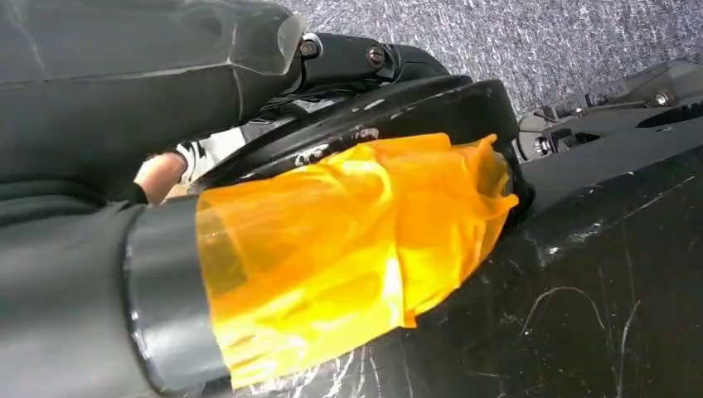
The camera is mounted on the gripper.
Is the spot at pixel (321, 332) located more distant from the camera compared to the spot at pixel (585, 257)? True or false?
false
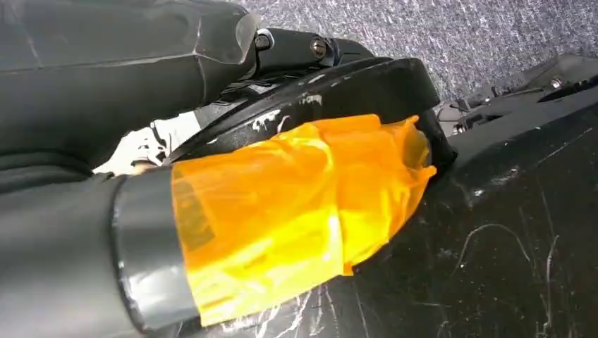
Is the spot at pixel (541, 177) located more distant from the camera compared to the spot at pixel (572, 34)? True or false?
false
